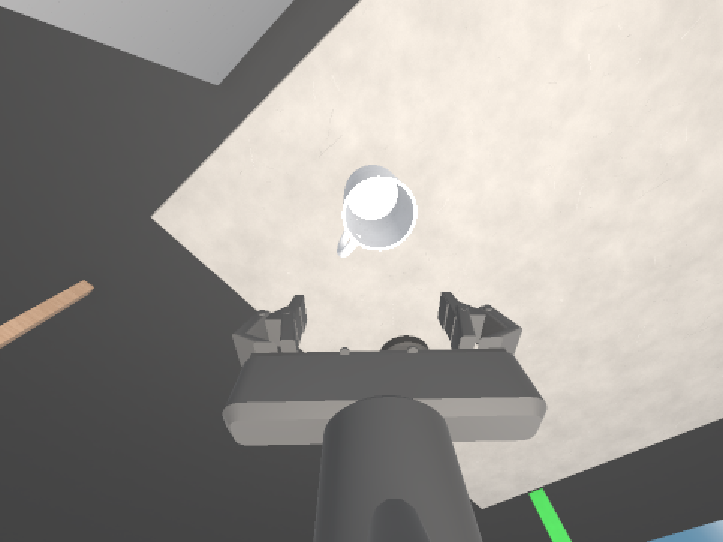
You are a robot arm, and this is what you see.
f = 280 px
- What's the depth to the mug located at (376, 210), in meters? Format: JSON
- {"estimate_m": 0.383}
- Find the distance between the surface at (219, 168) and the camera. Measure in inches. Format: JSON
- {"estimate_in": 14.0}
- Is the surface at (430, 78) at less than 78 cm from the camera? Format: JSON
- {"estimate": true}
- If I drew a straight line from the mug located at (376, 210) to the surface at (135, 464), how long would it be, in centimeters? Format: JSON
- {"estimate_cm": 279.7}
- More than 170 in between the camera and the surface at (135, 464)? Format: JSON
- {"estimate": false}
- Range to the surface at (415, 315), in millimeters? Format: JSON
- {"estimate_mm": 464}
